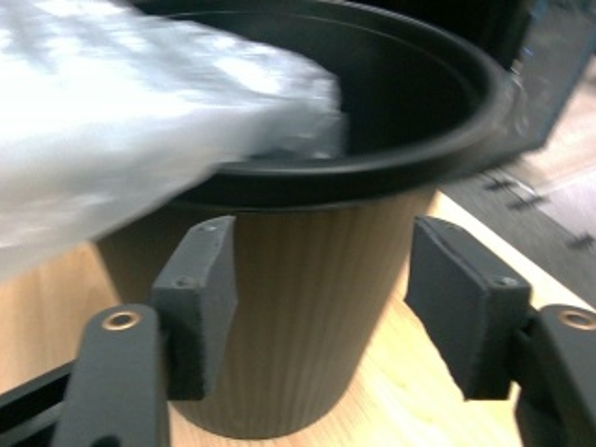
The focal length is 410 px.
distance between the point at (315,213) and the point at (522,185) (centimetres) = 197.9
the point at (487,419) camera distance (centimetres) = 34.4
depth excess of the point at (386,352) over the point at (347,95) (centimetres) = 7.4
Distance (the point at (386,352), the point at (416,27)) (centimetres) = 28.0
